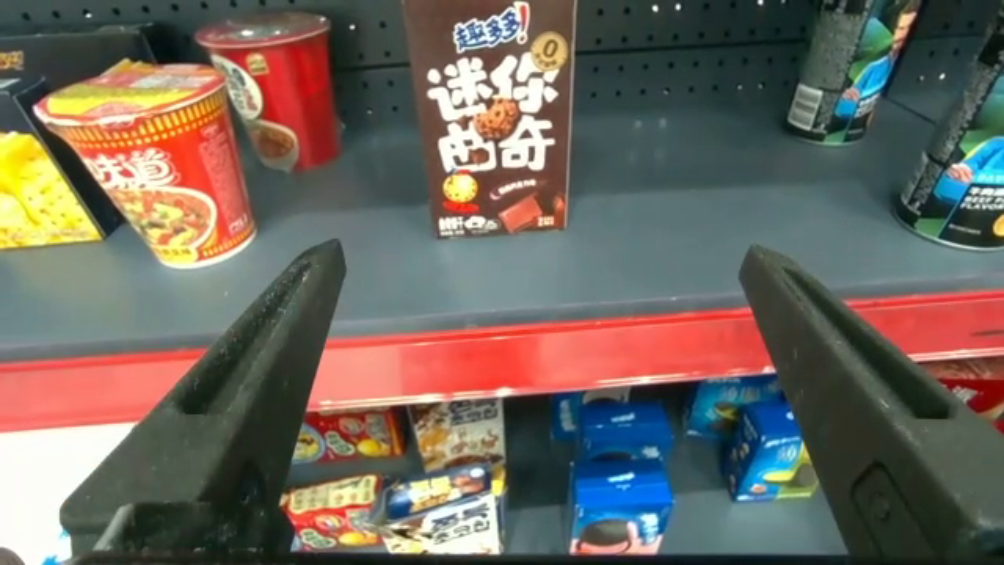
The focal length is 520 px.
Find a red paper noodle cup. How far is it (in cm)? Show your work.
Pixel: (149, 159)
Edges: (111, 199), (228, 99)
Span in the image = √((228 − 111)² + (199 − 99)²) = 154 px
Physical span ≈ 8.7 cm
Depth = focal length × physical span / span in the image = 520 × 8.7 / 154 = 29.4 cm
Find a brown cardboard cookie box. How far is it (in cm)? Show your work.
Pixel: (491, 118)
Edges: (421, 119), (570, 119)
Span in the image = 570 − 421 = 149 px
Physical span ≈ 8.5 cm
Depth = focal length × physical span / span in the image = 520 × 8.5 / 149 = 29.7 cm
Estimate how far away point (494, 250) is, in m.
0.334
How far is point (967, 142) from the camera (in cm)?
30.3
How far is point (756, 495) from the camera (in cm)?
61.2
